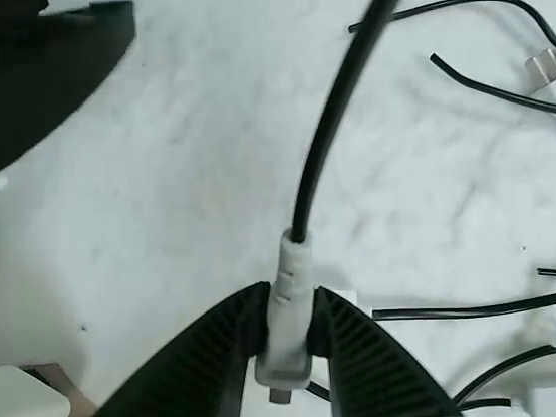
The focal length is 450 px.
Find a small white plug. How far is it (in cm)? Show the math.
Pixel: (283, 369)
Edges: (267, 307), (311, 315)
Size in the image = √((311 - 267)² + (315 - 307)²) = 45 px
Actual size ≈ 1.2 cm
Distance from the camera = focal length × actual size / size in the image = 450 × 1.2 / 45 = 12.0 cm
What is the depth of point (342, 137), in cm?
24.8
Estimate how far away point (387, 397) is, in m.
0.090
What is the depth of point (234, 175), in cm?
25.1
